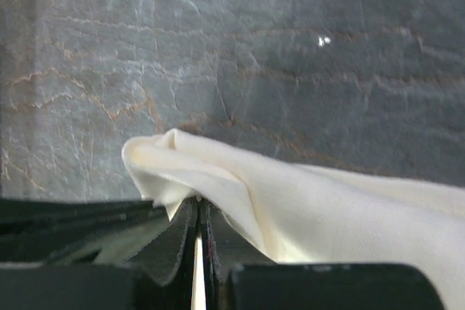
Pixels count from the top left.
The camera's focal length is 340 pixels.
* **depth of the napkin seen at x=318, y=207:** 0.13 m
* **the napkin seen at x=318, y=207 lateral displacement:** 0.05 m to the right
